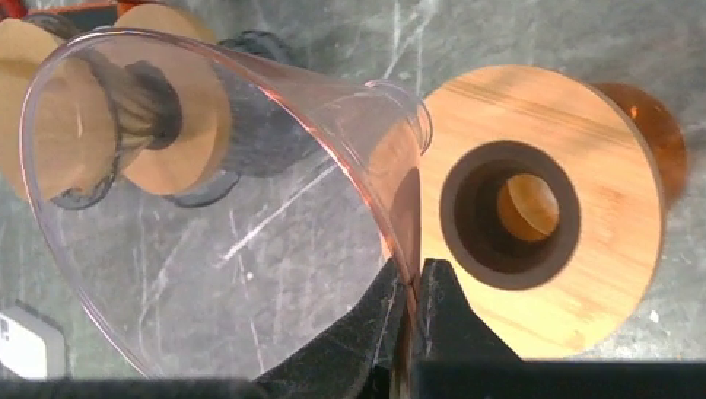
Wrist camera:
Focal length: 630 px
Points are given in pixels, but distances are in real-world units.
| est. distance the spot at pixel (566, 201) to the spot at pixel (235, 364) | 13.2 cm. |
| camera depth of the spot at pixel (549, 245) | 24.8 cm. |
| Euclidean the spot at pixel (218, 274)–the spot at pixel (549, 245) | 13.0 cm. |
| real distance the spot at pixel (496, 77) to the spot at pixel (438, 312) | 16.2 cm. |
| distance camera to the spot at pixel (218, 274) | 19.3 cm. |
| closer: the spot at pixel (145, 160) or the spot at pixel (496, 77) | The spot at pixel (145, 160). |
